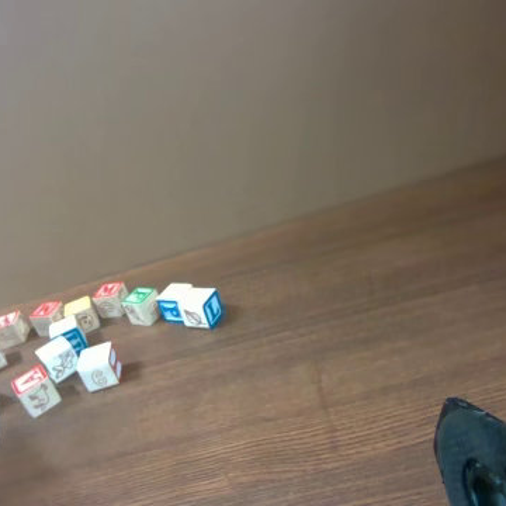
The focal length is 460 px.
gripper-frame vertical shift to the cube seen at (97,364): down 19.1 cm
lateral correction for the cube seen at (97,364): left
